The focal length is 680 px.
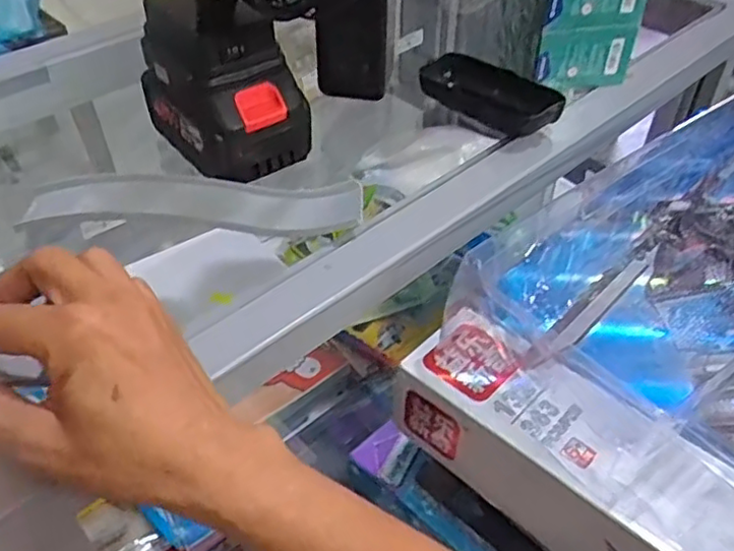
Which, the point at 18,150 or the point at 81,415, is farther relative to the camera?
the point at 18,150

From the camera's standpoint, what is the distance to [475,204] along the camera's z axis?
503 millimetres

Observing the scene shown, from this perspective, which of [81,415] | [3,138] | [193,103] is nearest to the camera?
[81,415]

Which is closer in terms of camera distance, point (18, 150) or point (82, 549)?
point (82, 549)

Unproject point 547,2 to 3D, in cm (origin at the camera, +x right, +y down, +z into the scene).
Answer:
(13.5, -20.5, 50.8)

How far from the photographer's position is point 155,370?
0.911ft

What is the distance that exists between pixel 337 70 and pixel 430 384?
264 millimetres

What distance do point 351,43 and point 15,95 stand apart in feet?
7.58

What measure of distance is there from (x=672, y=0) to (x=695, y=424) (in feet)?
2.09

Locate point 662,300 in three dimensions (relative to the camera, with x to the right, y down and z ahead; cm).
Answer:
(19.6, 1.7, 44.9)

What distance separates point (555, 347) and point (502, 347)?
0.03 meters

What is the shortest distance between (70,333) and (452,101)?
0.35 metres

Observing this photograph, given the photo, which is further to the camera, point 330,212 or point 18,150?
point 18,150

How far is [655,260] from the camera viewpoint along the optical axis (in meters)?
0.48

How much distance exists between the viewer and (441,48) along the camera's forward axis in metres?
1.00

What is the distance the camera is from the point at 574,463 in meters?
0.36

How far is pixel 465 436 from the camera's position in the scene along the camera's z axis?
1.319 ft

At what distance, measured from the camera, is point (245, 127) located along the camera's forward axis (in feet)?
1.38

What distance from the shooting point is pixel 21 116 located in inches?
95.46

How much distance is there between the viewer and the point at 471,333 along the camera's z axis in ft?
1.42

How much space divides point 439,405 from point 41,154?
250.7cm

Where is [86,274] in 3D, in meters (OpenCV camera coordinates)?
(-0.121, 0.000, 0.292)

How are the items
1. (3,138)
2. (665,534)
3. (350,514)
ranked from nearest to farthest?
(350,514)
(665,534)
(3,138)
